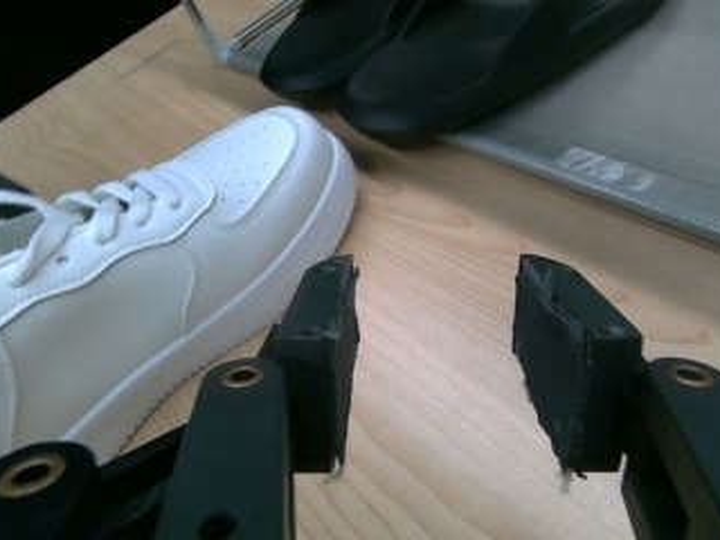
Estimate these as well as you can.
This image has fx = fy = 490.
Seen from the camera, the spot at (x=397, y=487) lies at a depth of 0.186 meters.
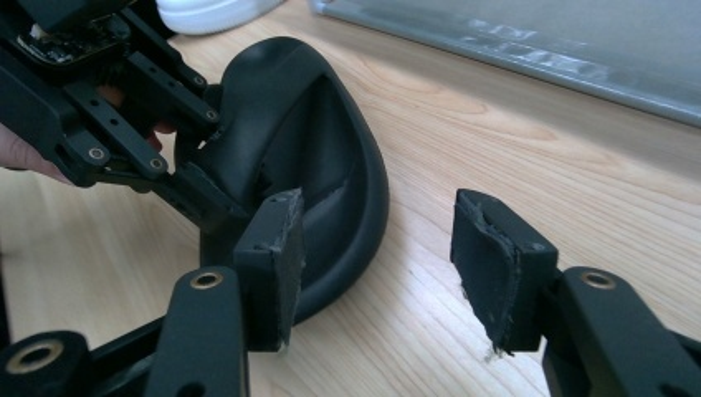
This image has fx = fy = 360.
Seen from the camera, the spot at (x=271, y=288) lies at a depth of 0.072 meters.
